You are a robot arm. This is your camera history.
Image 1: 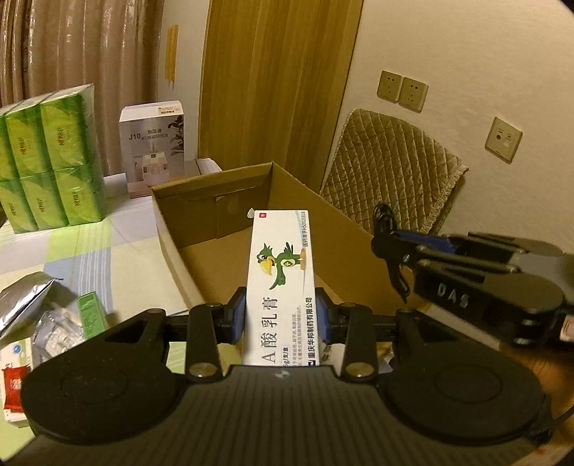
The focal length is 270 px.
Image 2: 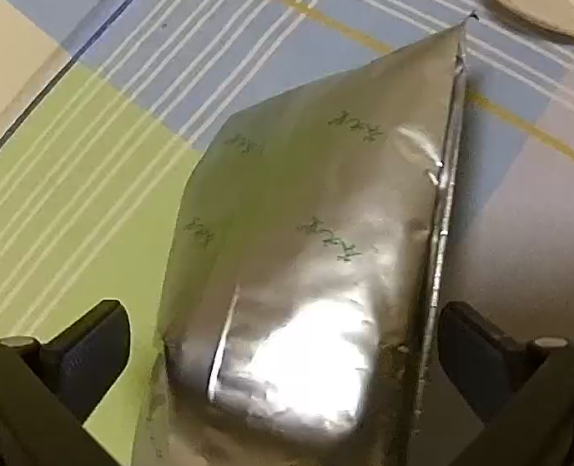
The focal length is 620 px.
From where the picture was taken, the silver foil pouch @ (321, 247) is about 138 mm away.
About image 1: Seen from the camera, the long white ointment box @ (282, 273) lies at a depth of 152 mm.
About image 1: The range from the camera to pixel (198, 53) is 570 mm.
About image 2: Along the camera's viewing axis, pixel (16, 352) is 98 mm out.
